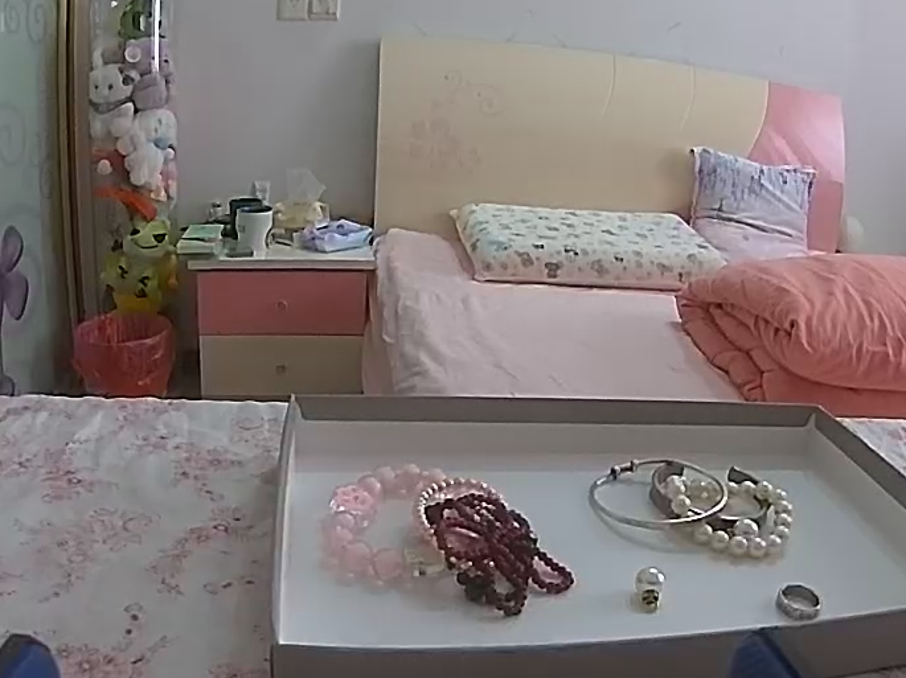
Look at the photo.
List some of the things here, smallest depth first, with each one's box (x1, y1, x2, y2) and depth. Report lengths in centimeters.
dark red bead bracelet: [423, 492, 574, 616], 34.5 cm
white pearl bracelet: [652, 468, 794, 559], 38.4 cm
red trash bin: [74, 311, 176, 398], 190.3 cm
white floral pillow: [452, 204, 725, 291], 190.5 cm
pink nightstand: [183, 247, 373, 400], 204.5 cm

